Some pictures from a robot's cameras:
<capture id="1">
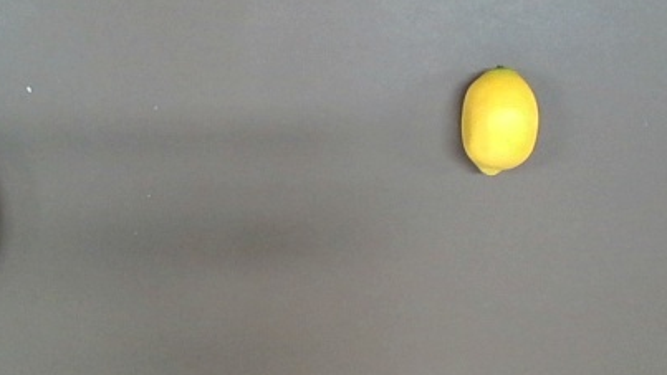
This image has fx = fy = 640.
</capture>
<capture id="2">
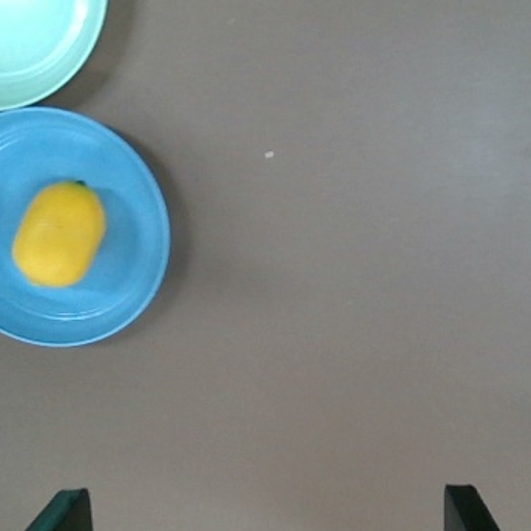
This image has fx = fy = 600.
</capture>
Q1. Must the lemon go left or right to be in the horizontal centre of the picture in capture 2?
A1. Right.

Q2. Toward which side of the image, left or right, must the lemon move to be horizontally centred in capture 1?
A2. Left.

